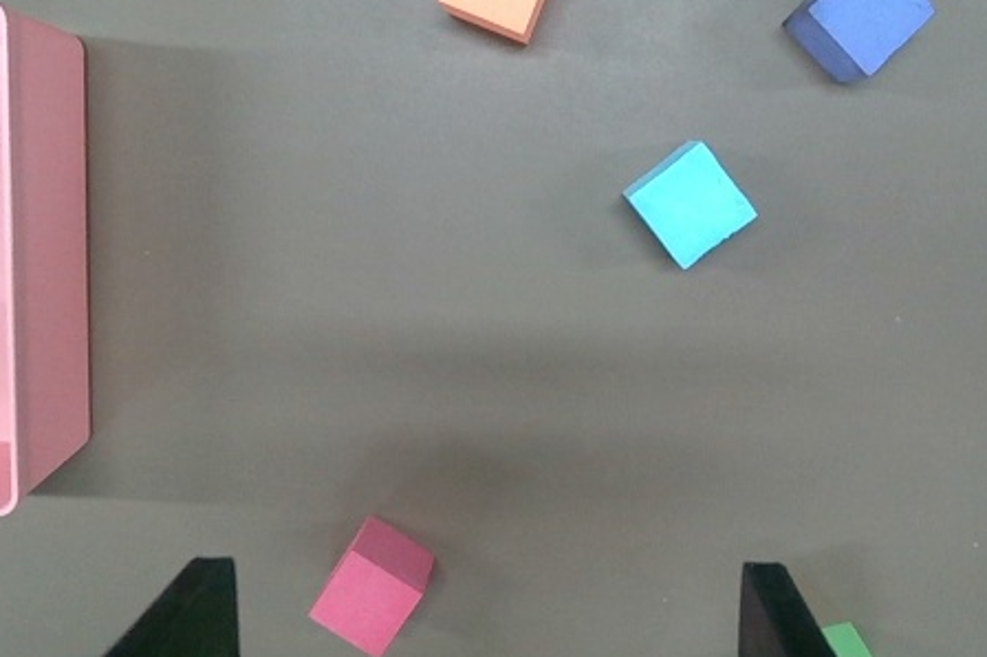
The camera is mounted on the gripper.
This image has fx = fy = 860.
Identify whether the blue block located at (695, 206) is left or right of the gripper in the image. right
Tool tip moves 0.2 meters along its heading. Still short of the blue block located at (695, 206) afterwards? Yes
